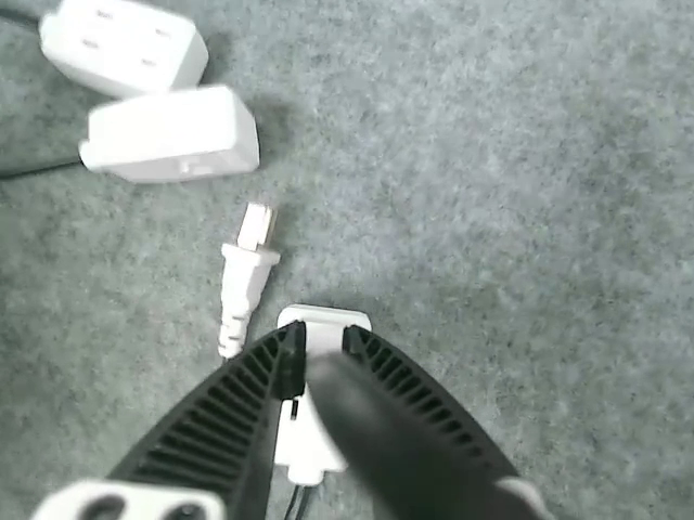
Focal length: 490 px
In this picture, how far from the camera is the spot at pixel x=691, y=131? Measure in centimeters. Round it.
About 20 cm.
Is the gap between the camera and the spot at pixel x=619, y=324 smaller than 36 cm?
Yes.
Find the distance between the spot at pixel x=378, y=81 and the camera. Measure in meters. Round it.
About 0.20 m.
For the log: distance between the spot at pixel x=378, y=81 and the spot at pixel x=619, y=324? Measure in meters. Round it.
About 0.13 m.
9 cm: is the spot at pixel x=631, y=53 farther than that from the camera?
Yes.
